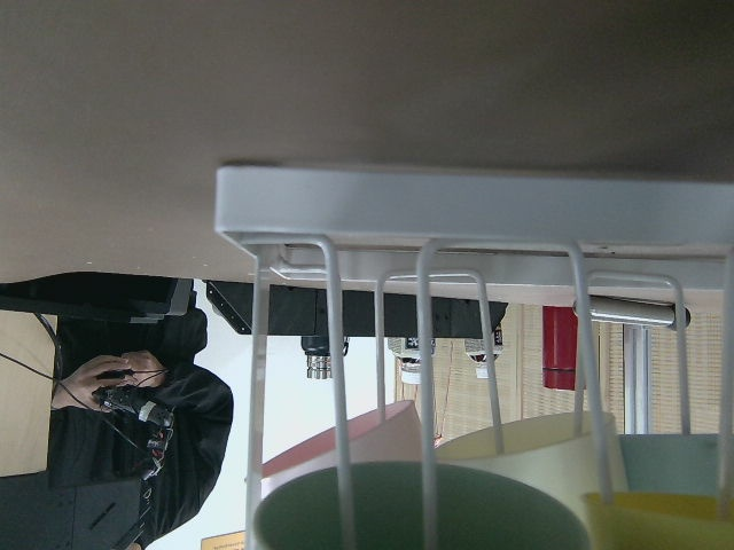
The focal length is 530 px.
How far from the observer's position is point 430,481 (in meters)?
0.143

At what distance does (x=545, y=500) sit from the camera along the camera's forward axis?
145 millimetres

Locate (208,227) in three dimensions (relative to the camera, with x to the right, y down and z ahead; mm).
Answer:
(-60, -19, 201)

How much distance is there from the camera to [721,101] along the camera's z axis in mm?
81

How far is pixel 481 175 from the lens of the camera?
0.397 ft

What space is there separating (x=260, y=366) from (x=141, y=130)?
97mm

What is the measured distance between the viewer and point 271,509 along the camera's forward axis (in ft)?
0.478

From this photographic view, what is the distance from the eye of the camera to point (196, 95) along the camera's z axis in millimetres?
85

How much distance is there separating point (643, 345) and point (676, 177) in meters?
0.849

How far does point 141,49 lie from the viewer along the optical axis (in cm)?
7.0

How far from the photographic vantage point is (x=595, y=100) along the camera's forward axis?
0.082 meters

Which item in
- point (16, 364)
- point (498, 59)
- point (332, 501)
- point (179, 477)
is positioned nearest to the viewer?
point (498, 59)

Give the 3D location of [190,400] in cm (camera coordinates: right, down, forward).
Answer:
(-46.3, 32.1, 139.9)

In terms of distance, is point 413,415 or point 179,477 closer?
point 413,415

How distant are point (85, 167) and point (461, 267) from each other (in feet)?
0.531

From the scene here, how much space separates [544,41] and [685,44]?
0.057 ft

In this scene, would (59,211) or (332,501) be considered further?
(59,211)

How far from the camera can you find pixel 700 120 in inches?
3.49

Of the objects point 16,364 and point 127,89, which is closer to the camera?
point 127,89

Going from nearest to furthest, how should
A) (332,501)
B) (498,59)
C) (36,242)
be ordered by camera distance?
1. (498,59)
2. (332,501)
3. (36,242)

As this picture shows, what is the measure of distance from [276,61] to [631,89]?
52mm

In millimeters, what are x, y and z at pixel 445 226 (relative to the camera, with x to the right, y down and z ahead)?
(17, -11, 117)

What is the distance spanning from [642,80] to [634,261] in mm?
193
